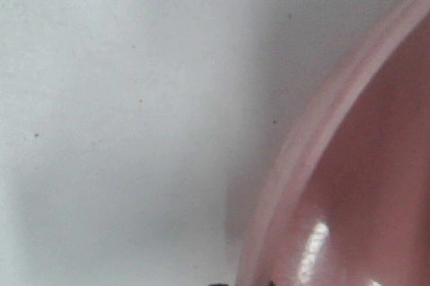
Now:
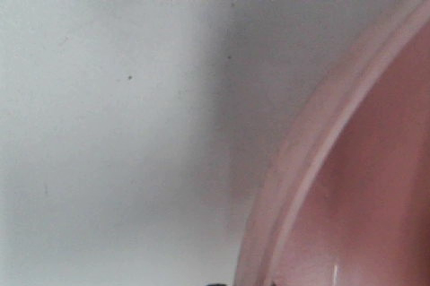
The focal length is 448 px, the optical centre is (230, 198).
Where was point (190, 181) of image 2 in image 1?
[117, 232]
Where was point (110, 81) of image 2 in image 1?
[8, 140]
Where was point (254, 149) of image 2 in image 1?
[182, 191]
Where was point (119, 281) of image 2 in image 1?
out of view
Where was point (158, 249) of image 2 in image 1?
out of view
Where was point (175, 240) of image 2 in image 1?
out of view
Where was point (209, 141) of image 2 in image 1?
[130, 188]
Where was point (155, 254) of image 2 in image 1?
out of view
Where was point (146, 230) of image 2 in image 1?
out of view
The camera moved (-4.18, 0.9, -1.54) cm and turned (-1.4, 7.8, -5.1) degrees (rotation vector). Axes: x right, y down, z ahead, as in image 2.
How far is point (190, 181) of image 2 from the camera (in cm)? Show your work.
Same point in image 1: (117, 232)
Lens distortion: small
With the camera's turn undone = (117, 232) rotated by (1.4, -7.8, 5.1) degrees = (47, 209)
Shift in x = 47 - 190 = -143 px
Pixels from centre = 47 - 230 = -183 px
Depth = (focal length * move right - pixels from centre * move ahead) / shift = (448 * (-4.18) - (-183) * (-1.54)) / (-143) = (-1872.64 - 281.82) / (-143) = -2154.46 / (-143) = 15.1 cm
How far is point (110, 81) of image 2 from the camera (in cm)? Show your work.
Same point in image 1: (8, 140)
Lens distortion: small
With the camera's turn undone = (8, 140) rotated by (1.4, -7.8, 5.1) degrees = (-68, 99)
Shift in x = -68 - 110 = -178 px
Pixels from centre = -68 - 230 = -298 px
Depth = (focal length * move right - pixels from centre * move ahead) / shift = (448 * (-4.18) - (-298) * (-1.54)) / (-178) = (-1872.64 - 458.92) / (-178) = -2331.56 / (-178) = 13.1 cm
